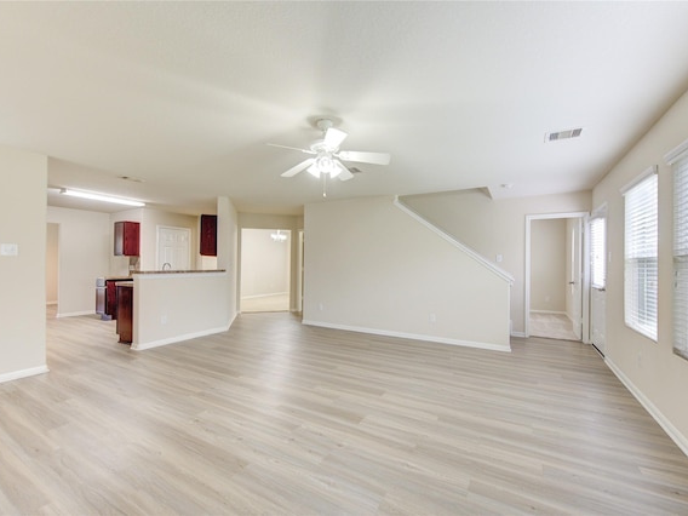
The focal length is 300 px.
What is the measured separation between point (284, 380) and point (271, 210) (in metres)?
4.65

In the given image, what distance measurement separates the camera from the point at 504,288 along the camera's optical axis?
441 cm

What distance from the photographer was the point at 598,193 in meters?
4.23

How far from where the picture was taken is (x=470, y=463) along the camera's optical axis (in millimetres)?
1849

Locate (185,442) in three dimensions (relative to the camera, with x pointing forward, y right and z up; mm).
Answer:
(2064, -1072, -1256)

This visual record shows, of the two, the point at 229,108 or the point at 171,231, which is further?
the point at 171,231

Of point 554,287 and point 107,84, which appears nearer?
point 107,84

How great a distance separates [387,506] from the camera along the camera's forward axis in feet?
4.99

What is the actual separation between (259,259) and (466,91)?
9.00 meters

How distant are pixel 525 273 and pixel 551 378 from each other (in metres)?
2.34

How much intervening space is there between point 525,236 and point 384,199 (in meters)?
2.52

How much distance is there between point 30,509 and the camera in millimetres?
1524

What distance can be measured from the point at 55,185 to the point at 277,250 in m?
6.35

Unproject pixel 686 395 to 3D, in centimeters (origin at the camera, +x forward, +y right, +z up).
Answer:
(197, 231, -93)

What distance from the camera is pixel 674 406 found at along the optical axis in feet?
6.97

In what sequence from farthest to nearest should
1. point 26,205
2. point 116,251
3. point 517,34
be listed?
point 116,251 > point 26,205 > point 517,34

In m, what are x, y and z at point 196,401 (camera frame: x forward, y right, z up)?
(2.67, -1.29, -1.26)

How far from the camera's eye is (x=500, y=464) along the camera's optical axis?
6.01 feet

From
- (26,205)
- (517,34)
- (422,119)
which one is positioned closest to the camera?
(517,34)

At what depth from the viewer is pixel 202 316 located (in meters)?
5.16

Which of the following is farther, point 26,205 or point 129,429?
point 26,205

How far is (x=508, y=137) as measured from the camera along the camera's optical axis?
2.73 m

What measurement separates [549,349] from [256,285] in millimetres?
8184
